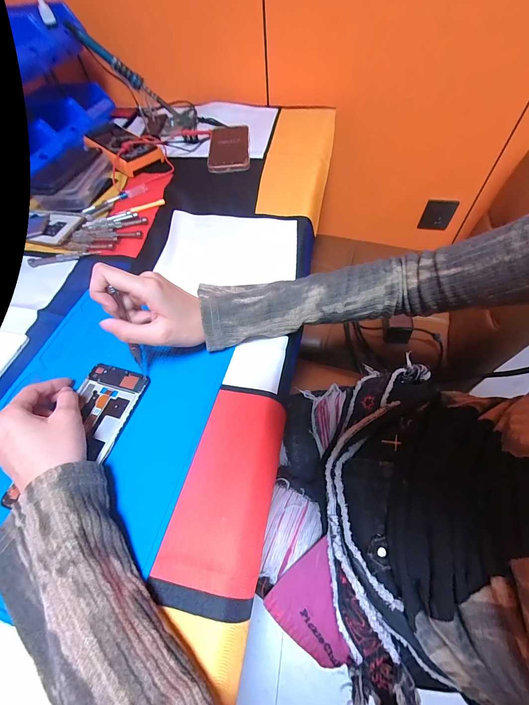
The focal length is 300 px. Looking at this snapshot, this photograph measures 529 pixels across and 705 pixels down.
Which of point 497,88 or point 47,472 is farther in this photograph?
point 497,88

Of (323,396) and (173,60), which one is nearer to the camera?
(323,396)

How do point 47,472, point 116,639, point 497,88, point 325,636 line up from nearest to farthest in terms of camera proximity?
point 116,639 < point 47,472 < point 325,636 < point 497,88

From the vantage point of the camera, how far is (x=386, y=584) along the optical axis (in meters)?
0.29

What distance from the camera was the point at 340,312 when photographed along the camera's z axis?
0.35 m

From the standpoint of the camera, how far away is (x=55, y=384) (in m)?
0.31

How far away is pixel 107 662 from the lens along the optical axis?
0.551ft

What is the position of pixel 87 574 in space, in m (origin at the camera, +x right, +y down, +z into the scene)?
(-0.114, 0.143, 0.192)

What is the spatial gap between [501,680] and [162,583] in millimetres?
267

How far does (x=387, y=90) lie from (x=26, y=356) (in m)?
0.79

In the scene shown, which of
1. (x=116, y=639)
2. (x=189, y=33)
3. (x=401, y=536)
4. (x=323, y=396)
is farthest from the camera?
(x=189, y=33)

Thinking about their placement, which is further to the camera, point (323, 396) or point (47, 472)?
point (323, 396)

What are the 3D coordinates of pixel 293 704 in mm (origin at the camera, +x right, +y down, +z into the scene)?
(70, 866, 734)

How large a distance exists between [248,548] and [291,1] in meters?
0.87

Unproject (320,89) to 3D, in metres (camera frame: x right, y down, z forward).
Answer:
(0.137, -0.637, 0.722)

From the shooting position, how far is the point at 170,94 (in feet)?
3.81

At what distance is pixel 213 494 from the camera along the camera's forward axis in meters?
0.26

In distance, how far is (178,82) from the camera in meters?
1.11

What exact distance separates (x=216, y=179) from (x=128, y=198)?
165mm

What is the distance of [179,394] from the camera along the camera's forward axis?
1.061 feet

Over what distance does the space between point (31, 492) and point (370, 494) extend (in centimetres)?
31.1

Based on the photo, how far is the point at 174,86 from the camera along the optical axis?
1137 mm

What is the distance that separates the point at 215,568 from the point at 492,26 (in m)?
0.79
